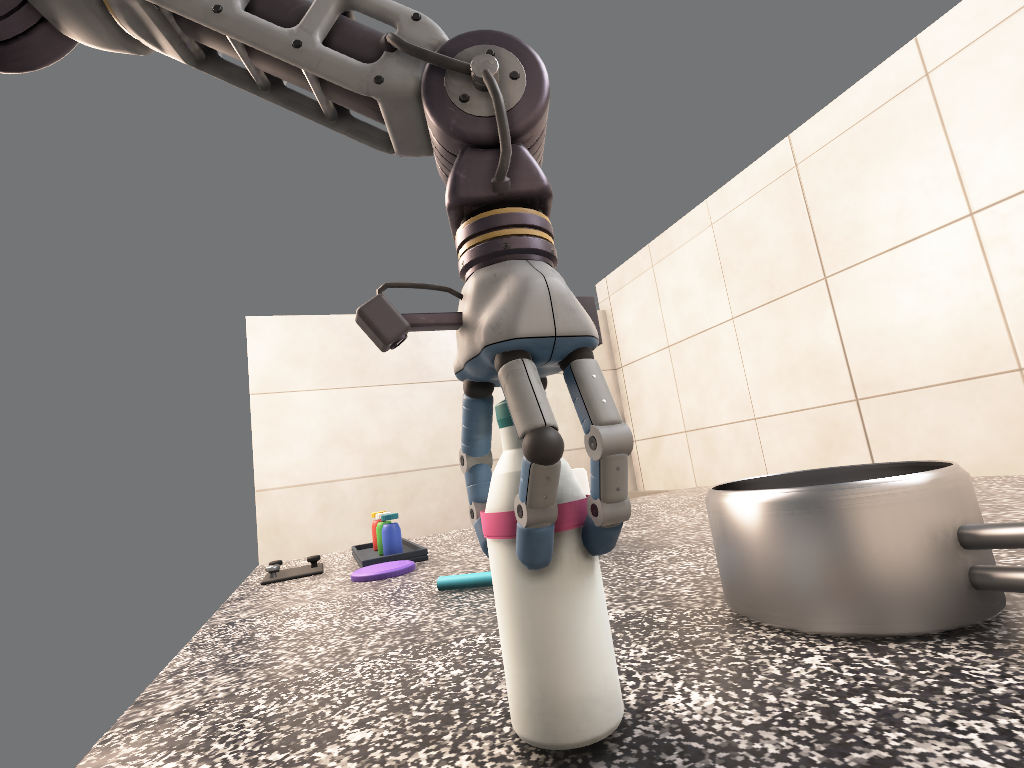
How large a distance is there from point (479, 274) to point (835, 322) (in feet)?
4.795

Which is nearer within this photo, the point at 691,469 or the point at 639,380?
the point at 691,469

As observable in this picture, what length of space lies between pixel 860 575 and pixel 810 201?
143.9 cm

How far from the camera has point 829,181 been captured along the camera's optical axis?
4.601 feet

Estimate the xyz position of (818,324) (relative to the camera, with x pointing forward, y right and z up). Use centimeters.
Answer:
(146.1, 87.9, 17.1)

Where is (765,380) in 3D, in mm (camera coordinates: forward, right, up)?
(1644, 818, 11)

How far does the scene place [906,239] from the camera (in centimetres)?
123.5

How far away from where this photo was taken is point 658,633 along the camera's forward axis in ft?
1.316

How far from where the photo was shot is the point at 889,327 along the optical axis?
1.284 metres

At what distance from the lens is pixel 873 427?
1338 millimetres

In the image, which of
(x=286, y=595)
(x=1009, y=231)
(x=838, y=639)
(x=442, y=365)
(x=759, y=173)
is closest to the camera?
(x=838, y=639)

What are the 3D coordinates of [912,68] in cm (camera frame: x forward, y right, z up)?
(119.8, 94.2, 74.2)

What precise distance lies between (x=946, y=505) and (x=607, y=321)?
2.181 metres

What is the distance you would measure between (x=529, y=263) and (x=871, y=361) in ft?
4.607

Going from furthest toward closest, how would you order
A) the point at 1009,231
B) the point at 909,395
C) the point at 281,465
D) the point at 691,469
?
the point at 691,469
the point at 281,465
the point at 909,395
the point at 1009,231

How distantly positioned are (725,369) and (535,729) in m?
1.734

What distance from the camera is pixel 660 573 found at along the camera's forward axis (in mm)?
596

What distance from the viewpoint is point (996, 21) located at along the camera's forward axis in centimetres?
105.1

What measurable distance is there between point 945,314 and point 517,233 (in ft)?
4.381

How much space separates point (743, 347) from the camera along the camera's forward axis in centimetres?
171.8

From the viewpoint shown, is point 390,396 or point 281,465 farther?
point 390,396

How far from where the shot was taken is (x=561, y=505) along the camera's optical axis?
0.854 feet

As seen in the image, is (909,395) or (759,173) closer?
(909,395)
